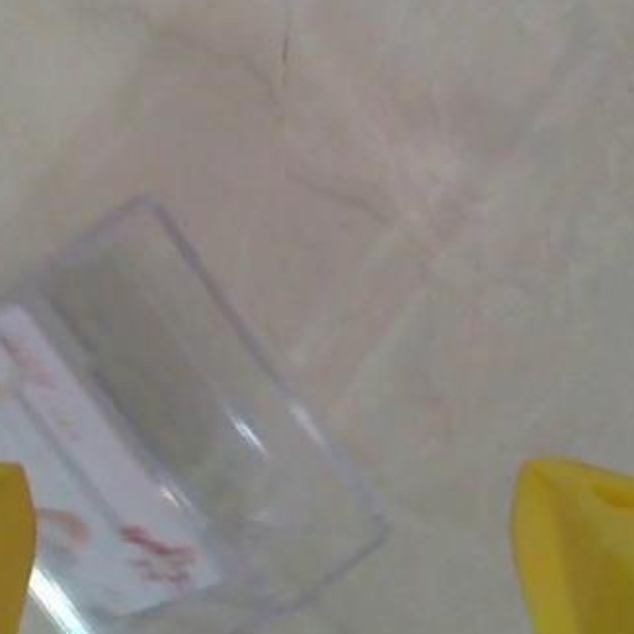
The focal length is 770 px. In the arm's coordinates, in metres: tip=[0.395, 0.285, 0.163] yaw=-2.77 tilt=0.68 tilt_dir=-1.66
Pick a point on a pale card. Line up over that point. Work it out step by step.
Pale card: at (65, 475)
Going straight down, the gripper lands at: (104, 398)
Offset right in the image ≈ -0.014 m
Offset up in the image ≈ -0.018 m
Image right, in the arm's axes = (cos(yaw), sin(yaw)) = (cos(-2.77), sin(-2.77)) = (-0.932, -0.363)
Image up, in the arm's axes = (-sin(yaw), cos(yaw)) = (0.363, -0.932)
Move = offset right × image right + offset up × image up = -0.014 × (-0.932, -0.363) + (-0.018) × (0.363, -0.932) = (0.007, 0.022) m
New position = tip + move = (0.395, 0.285) + (0.007, 0.022) = (0.402, 0.307) m
Length of the move = √(0.007² + 0.022²) = 0.023 m
Lined up before moving (within 0.02 m)? 0.023 ≥ 0.02, so no
